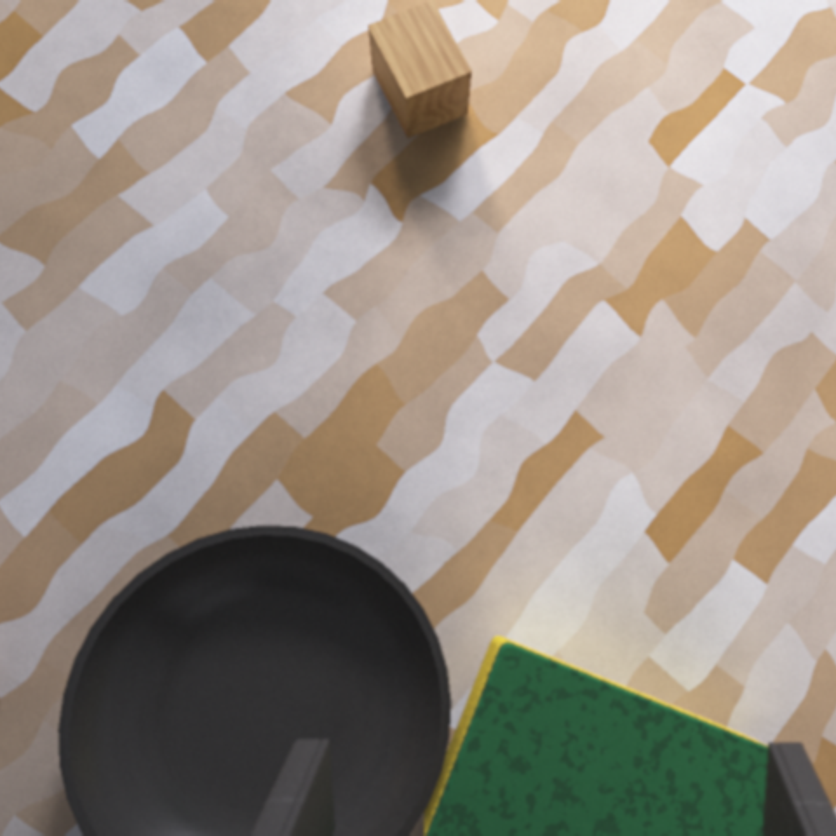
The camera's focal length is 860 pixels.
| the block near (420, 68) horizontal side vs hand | Left |
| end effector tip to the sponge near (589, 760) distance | 120mm |
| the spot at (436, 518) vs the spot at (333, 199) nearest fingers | The spot at (436, 518) |
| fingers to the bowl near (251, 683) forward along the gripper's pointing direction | 125mm |
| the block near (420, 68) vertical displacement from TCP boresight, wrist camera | Up 130mm |
